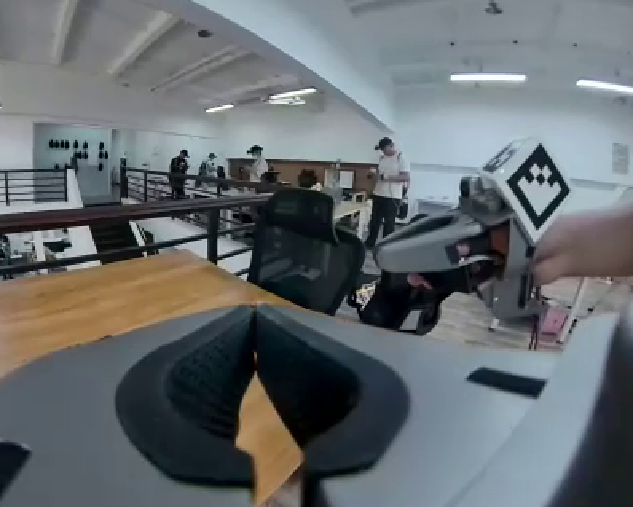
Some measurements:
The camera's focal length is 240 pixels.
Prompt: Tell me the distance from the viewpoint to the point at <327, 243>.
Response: 0.90m

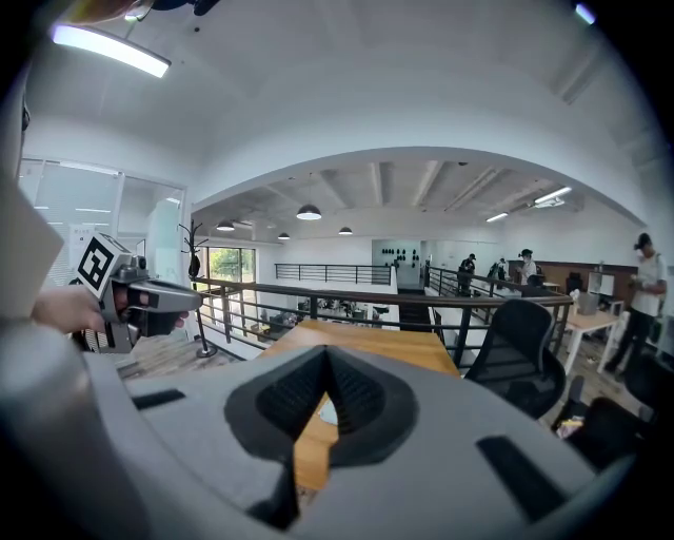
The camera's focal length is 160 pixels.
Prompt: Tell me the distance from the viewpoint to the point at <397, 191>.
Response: 4.93m

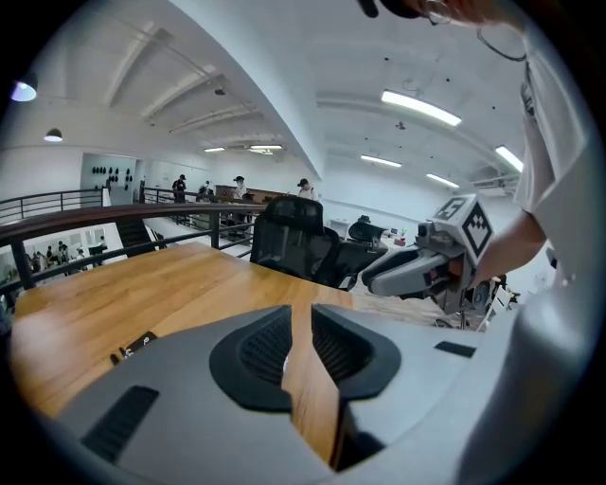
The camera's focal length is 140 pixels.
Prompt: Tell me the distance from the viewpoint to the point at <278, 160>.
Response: 5.40m

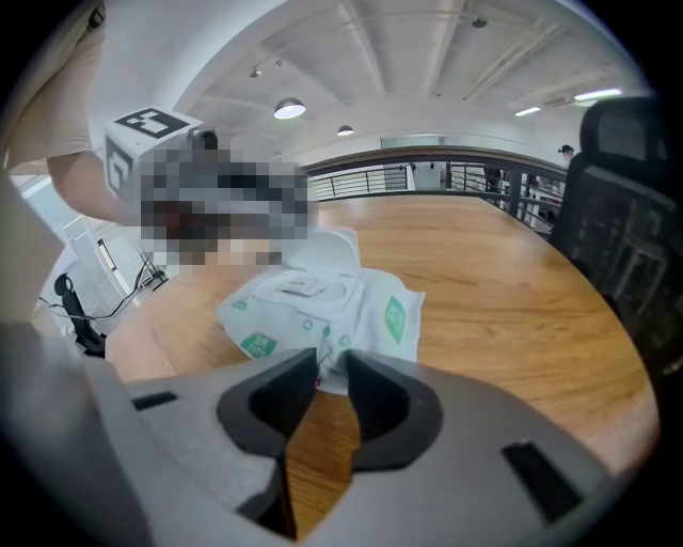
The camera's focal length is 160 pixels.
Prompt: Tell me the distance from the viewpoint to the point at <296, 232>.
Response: 0.12m

